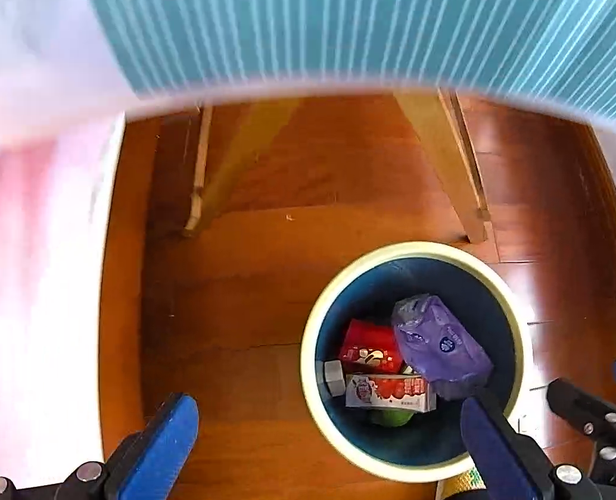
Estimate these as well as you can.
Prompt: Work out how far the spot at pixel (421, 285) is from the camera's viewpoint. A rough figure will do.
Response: 435 millimetres

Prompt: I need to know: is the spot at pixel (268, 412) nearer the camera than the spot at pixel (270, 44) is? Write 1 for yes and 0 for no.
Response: 0

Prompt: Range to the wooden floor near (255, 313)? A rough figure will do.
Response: 563 millimetres

